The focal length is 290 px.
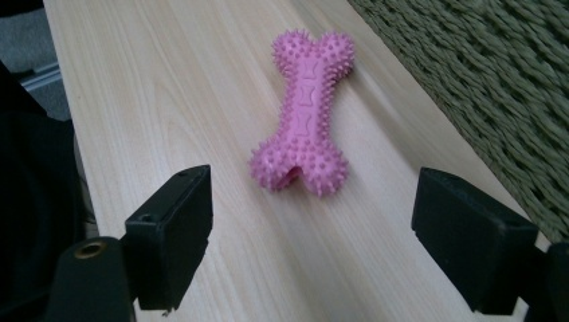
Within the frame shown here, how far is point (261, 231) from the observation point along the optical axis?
181mm

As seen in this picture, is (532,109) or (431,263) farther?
(431,263)

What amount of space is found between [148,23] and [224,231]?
0.658ft

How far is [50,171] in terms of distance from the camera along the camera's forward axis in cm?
28.3

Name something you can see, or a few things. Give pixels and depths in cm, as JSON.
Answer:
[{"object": "bone", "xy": [305, 113], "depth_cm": 17.8}]

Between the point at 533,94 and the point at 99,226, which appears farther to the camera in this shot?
the point at 99,226

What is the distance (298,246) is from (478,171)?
123mm

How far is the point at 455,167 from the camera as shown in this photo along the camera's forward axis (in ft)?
0.611

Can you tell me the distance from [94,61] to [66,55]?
0.094 ft

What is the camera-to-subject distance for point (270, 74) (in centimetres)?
22.5

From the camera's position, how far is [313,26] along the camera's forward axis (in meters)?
0.240

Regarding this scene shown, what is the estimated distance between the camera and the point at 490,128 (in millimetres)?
170

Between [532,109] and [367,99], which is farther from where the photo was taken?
[367,99]

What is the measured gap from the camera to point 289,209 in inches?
7.26

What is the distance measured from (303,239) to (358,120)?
9.0 cm

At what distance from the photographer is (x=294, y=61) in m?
0.195

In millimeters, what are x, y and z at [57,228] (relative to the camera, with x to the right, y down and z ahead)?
(-199, 60, 253)

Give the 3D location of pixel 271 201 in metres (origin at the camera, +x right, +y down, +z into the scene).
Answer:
(-0.008, 0.026, 0.187)
